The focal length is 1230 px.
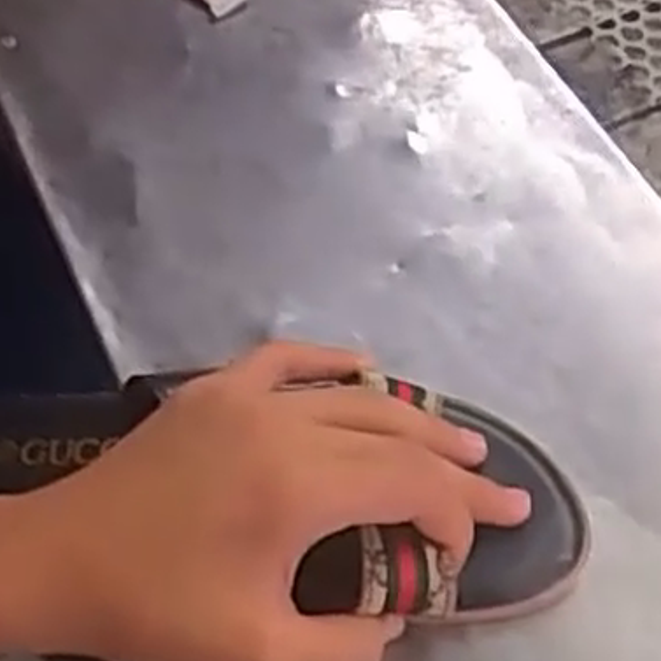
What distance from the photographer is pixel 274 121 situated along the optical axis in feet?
1.884

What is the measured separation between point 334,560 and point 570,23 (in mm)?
372

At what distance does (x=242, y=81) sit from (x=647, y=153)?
0.659 ft

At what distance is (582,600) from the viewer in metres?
0.440

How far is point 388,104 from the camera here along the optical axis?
57.9 centimetres

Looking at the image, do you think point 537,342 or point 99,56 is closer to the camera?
point 537,342

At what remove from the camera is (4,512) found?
1.329ft

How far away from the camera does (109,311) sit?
0.523 meters

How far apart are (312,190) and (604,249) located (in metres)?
0.132

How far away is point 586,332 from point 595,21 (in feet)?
0.767

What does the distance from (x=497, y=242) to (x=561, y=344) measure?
2.32 inches

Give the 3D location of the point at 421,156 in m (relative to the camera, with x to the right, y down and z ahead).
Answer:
(0.042, -0.080, 0.562)

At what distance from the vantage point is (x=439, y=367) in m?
0.498

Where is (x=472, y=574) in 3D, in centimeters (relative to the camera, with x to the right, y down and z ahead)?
(5.0, 8.5, 43.3)

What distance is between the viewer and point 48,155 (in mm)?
572

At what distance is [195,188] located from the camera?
55.9cm

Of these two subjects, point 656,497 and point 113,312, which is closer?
point 656,497

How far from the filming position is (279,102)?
22.84 inches

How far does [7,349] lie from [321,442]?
0.951 feet

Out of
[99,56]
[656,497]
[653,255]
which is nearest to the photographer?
[656,497]

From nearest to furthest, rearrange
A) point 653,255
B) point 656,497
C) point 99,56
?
point 656,497 → point 653,255 → point 99,56

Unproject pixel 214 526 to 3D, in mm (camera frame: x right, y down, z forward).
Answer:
(-35, 60, 380)
